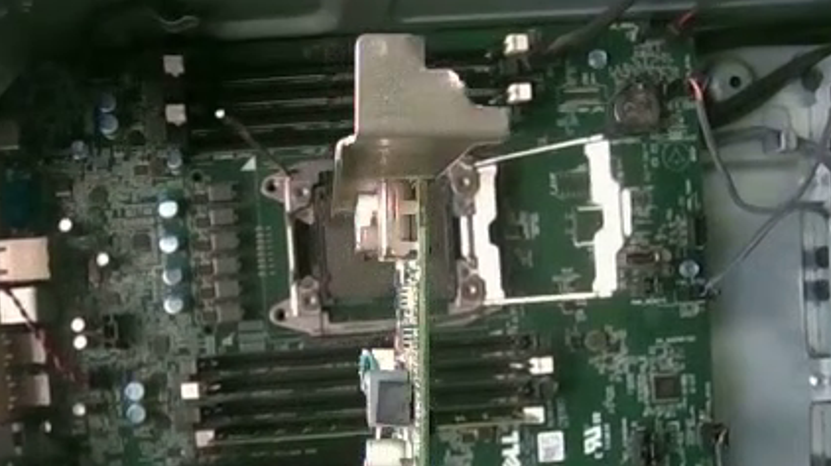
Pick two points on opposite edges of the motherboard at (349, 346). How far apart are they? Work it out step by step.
Real size: about 27.9 cm
Opposite edges: (73, 359), (706, 331)
Apparent size = sqrt((706 - 73)^2 + (359 - 331)^2) = 634 px
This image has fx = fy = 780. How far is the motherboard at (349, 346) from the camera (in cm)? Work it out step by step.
Distance from the camera = focal length * real size / apparent size = 780 * 27.9 / 634 = 34.3 cm
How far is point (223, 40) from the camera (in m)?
0.332
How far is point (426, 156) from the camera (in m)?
0.129
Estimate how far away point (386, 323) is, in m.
0.339
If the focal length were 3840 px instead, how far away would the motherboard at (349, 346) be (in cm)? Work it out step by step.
Distance from the camera = focal length * real size / apparent size = 3840 * 27.9 / 634 = 169.0 cm
